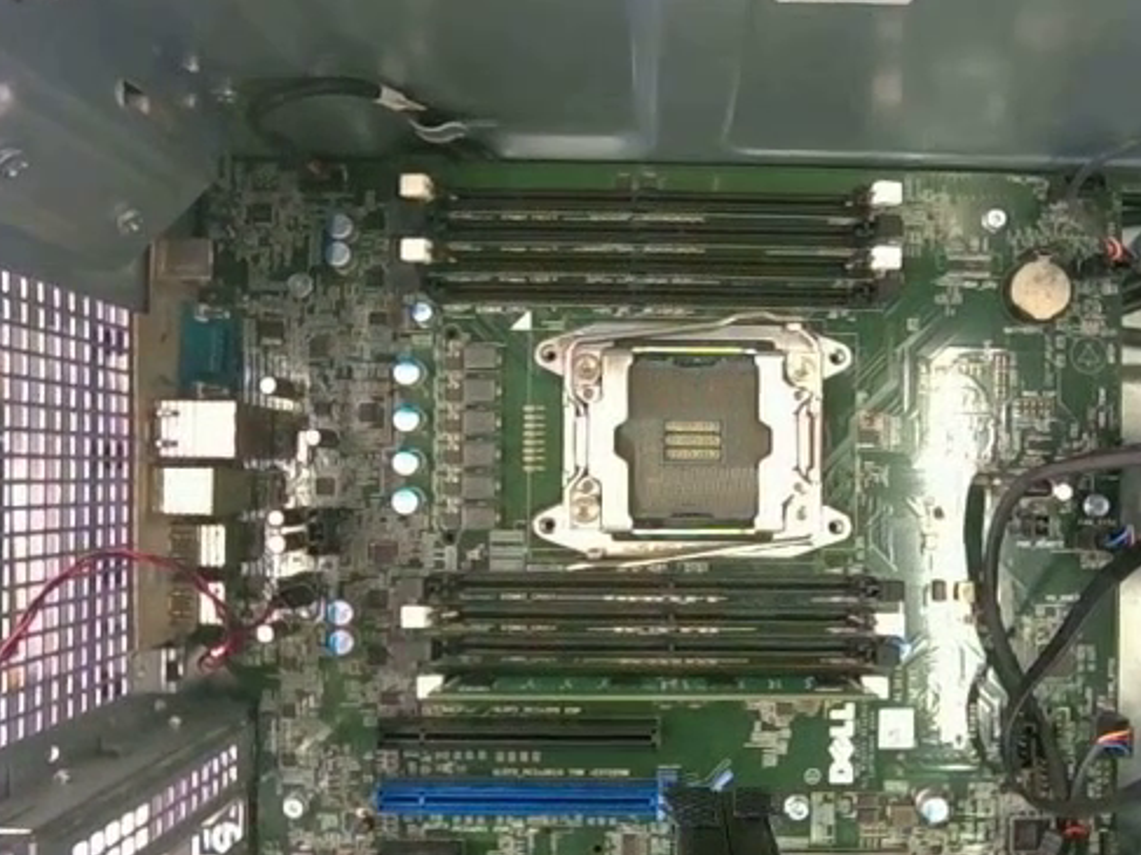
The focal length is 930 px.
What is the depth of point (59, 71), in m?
0.190
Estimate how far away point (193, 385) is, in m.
0.291
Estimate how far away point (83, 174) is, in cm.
21.1
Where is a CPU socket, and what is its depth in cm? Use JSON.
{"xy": [689, 422], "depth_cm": 30.3}
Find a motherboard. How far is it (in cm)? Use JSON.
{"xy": [600, 455], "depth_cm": 29.9}
